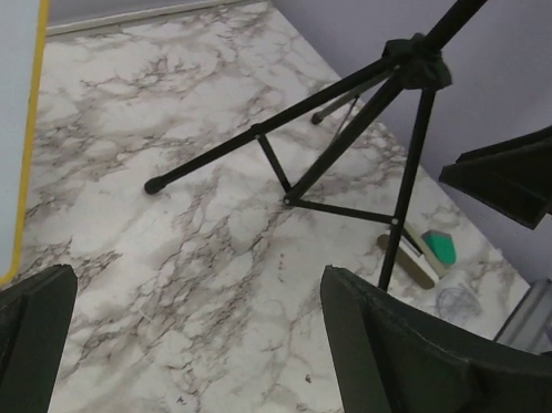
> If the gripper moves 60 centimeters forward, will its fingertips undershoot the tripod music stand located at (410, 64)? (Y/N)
N
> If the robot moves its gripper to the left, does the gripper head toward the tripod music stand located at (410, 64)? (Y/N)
N
